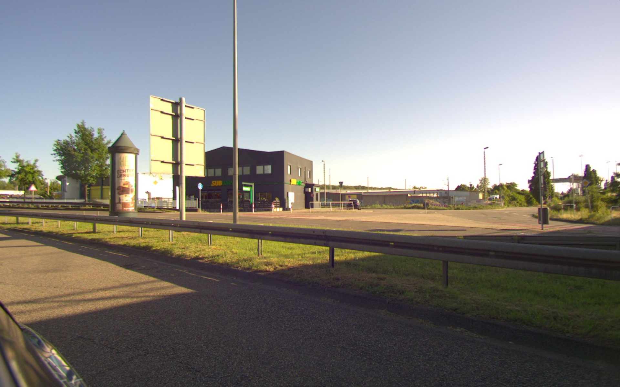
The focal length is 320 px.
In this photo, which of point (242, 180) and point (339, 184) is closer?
point (339, 184)

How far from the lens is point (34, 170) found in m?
42.9

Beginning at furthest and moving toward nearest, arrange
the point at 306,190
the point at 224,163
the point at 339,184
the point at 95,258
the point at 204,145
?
the point at 306,190 → the point at 224,163 → the point at 339,184 → the point at 204,145 → the point at 95,258

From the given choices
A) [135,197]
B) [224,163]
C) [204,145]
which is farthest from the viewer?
[224,163]

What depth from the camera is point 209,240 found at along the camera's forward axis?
10.1 meters

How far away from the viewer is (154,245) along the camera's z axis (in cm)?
911

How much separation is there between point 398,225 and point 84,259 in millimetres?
13887

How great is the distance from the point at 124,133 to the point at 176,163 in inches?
359

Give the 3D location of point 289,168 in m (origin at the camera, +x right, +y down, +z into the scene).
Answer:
(-2.03, -3.09, 42.19)

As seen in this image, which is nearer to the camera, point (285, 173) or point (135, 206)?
point (135, 206)

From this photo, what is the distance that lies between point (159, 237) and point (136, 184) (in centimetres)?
963

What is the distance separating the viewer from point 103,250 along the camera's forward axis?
980 centimetres

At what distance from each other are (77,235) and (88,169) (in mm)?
29573

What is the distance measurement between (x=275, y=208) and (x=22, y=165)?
34.7 m

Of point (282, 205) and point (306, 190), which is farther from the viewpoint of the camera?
point (306, 190)

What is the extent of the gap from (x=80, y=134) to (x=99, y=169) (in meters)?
4.28

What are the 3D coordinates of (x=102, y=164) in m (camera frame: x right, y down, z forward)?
(-24.09, -3.27, 38.35)

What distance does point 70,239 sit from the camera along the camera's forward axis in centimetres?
1192

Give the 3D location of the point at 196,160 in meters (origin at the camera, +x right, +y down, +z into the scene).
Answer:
(-4.83, -1.40, 14.29)

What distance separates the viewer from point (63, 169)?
122ft

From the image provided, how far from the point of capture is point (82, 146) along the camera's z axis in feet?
120

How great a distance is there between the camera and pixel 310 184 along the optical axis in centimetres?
4675

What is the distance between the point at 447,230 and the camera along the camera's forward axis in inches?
574
